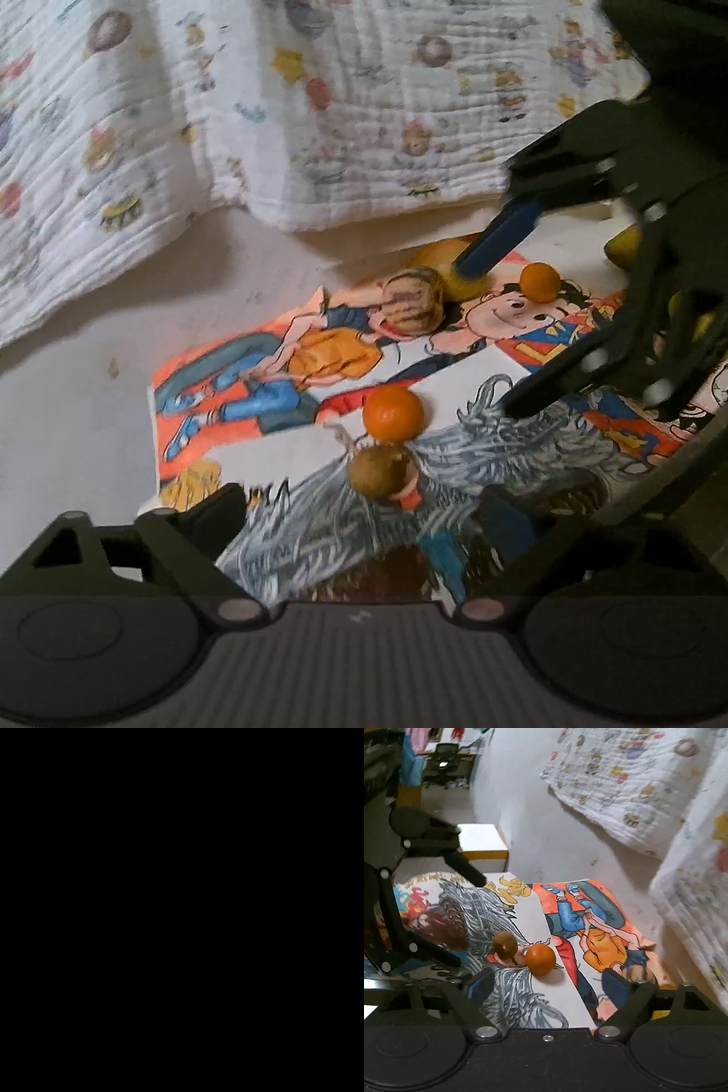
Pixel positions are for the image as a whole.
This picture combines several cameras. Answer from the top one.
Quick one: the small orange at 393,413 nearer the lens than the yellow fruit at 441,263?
Yes
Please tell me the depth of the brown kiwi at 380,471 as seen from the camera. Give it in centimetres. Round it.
19 cm
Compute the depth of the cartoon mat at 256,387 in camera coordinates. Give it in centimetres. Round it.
29 cm
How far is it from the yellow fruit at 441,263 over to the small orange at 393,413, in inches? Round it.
6 in
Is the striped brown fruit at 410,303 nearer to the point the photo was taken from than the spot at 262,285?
Yes
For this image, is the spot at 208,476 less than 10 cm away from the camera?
No
